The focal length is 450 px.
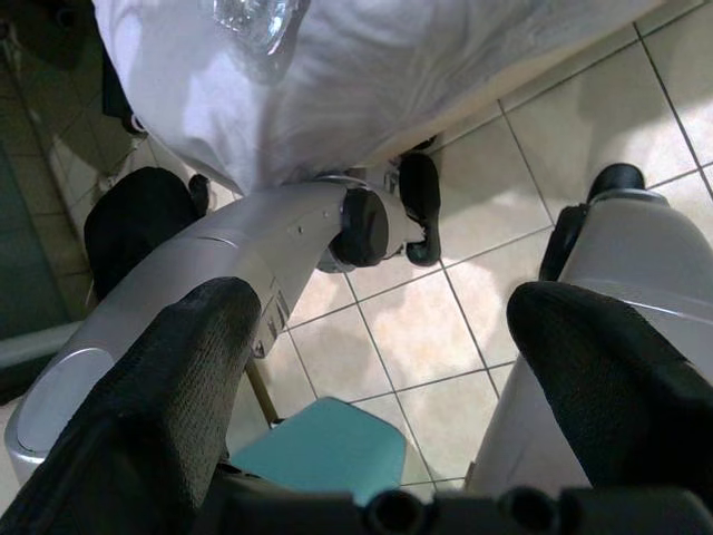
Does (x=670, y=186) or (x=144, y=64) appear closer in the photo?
(x=144, y=64)

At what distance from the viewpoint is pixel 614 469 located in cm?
7.1

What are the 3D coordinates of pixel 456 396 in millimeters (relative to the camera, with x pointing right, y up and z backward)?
(174, -232, -801)

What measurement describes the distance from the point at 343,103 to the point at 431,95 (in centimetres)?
8.5

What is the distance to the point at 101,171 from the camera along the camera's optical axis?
122.2 cm

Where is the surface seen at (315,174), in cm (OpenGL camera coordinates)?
(-4.2, 8.9, -44.8)

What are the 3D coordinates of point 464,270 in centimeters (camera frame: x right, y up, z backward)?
(17.2, -0.9, -73.4)

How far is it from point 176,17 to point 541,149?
49.6 centimetres

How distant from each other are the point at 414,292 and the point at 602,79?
414 millimetres

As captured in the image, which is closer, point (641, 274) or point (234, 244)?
point (641, 274)

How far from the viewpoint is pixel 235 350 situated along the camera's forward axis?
0.296 feet

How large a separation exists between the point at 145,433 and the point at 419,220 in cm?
64.6

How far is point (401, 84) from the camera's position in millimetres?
354

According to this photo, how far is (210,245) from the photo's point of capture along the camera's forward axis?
0.917ft

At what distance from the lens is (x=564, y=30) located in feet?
1.192

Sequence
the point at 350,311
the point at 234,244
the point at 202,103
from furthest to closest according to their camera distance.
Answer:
the point at 350,311
the point at 202,103
the point at 234,244

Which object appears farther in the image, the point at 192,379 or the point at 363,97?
the point at 363,97

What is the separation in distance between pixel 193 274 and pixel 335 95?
178 mm

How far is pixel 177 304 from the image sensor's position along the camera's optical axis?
0.086 m

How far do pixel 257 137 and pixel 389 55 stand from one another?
0.119m

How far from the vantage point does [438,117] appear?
1.472 ft

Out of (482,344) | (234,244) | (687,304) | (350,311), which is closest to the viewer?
(687,304)

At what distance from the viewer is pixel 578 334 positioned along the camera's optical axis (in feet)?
0.264
